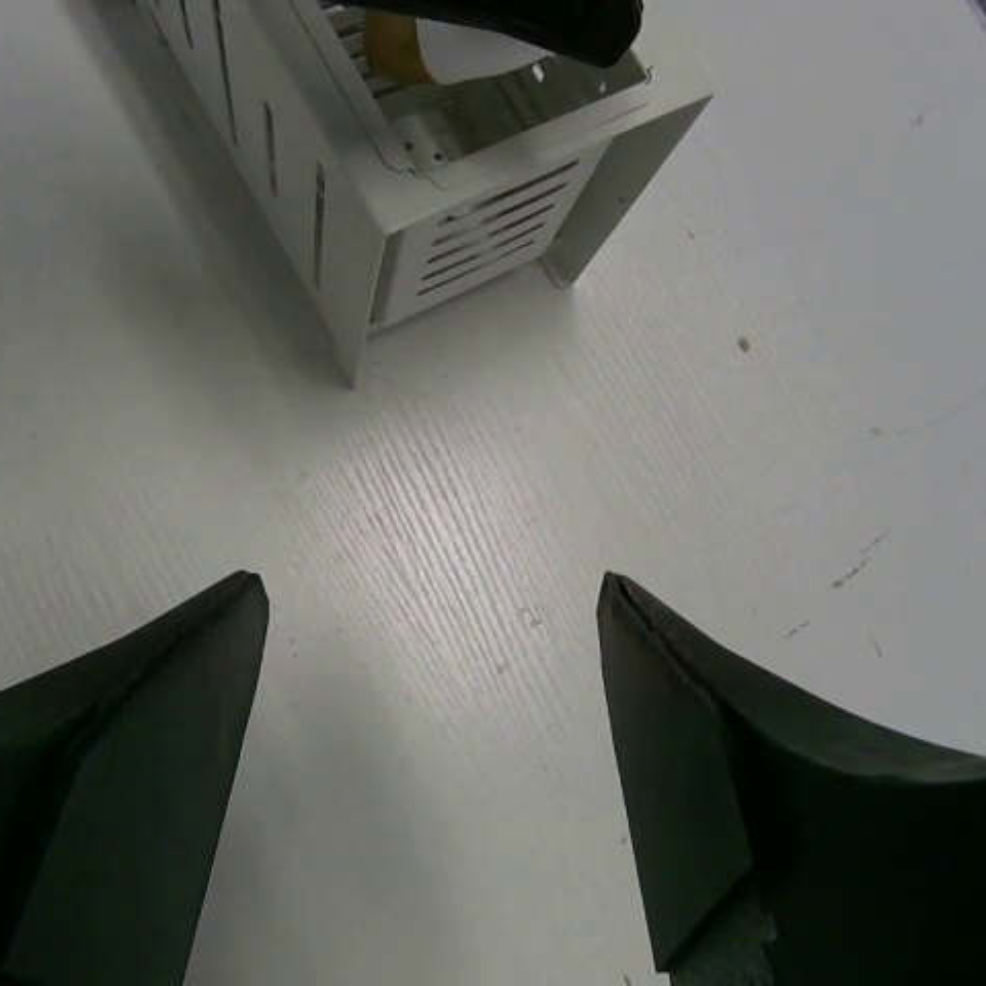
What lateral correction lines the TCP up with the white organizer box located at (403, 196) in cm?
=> left: 1.0 centimetres
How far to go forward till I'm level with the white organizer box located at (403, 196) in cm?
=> 10.5 centimetres
